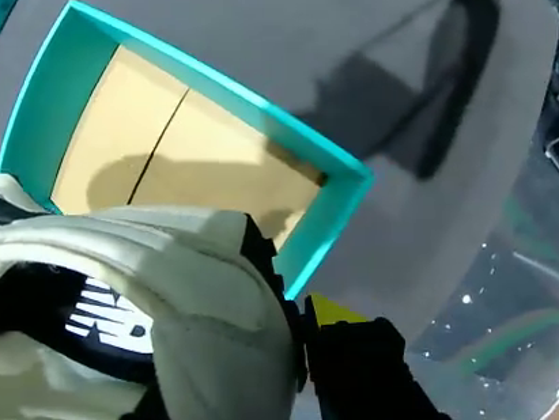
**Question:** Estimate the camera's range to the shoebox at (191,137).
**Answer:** About 35.0 centimeters from the camera.

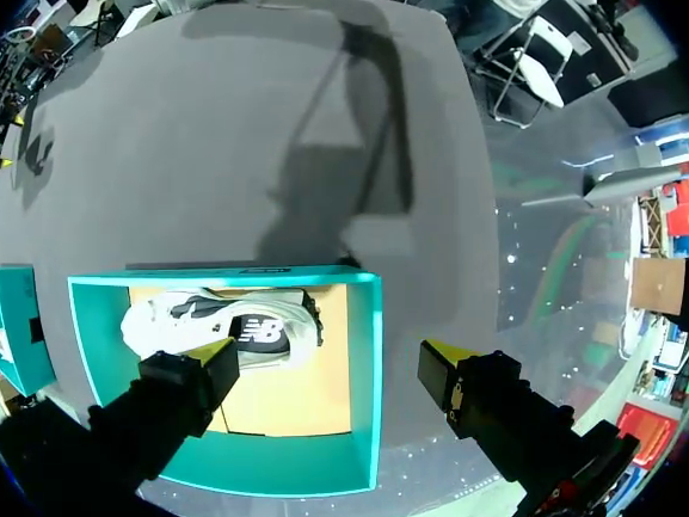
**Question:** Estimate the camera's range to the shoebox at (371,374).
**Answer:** About 23.5 centimeters from the camera.

